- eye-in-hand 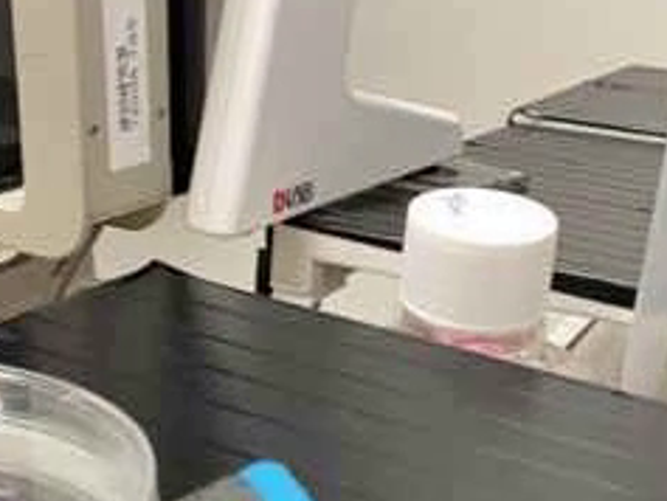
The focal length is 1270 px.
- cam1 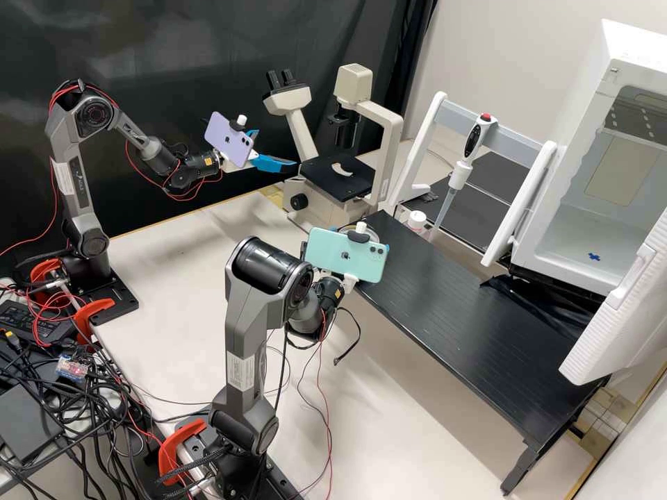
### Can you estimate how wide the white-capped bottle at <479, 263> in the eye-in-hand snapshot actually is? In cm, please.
4.0 cm

